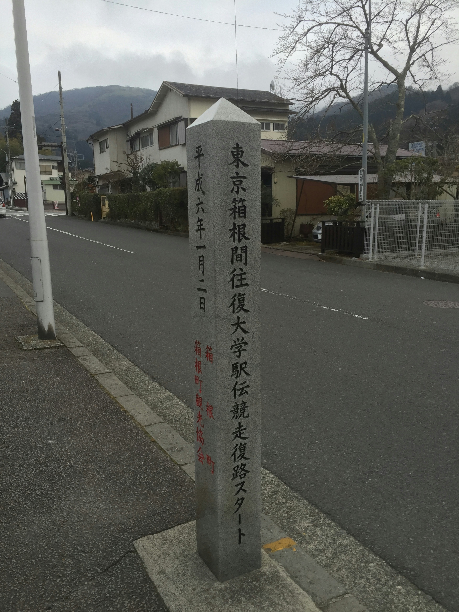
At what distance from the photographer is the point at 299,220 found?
72.3 feet

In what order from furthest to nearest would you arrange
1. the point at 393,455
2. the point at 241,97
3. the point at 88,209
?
the point at 88,209, the point at 241,97, the point at 393,455

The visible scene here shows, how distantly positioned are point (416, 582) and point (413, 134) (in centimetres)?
2694

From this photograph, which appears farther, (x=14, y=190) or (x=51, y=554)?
(x=14, y=190)

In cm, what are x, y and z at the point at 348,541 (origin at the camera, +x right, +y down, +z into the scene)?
(63, 125, 267)

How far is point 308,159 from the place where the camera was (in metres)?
18.6

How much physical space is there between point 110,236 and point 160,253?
6.93 meters

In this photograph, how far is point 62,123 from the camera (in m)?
39.1

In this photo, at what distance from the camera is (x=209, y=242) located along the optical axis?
207 cm

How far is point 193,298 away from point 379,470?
197cm

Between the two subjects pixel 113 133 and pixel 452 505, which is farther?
pixel 113 133

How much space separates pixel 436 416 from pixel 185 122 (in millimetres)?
28335

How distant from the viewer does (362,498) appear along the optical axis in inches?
120

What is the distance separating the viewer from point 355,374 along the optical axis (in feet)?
16.9

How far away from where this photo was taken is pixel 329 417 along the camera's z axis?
416 cm

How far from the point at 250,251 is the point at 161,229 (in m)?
25.3

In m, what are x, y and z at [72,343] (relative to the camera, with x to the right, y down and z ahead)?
(-1.95, 0.46, 6.24)

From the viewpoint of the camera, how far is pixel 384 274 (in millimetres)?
12453

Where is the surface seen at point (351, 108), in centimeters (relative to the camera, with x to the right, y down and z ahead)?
(453, -733, 1862)

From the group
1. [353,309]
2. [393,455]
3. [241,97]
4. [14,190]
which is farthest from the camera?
[14,190]

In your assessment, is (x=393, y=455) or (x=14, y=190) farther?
(x=14, y=190)

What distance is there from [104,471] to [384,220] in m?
12.1

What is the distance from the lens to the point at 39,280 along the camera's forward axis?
5.94m
